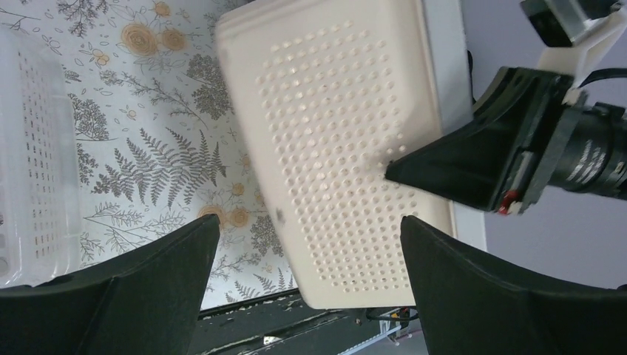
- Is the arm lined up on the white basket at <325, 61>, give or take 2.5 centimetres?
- Yes
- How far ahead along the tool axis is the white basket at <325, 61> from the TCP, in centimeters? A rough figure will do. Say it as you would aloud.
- Fifteen centimetres
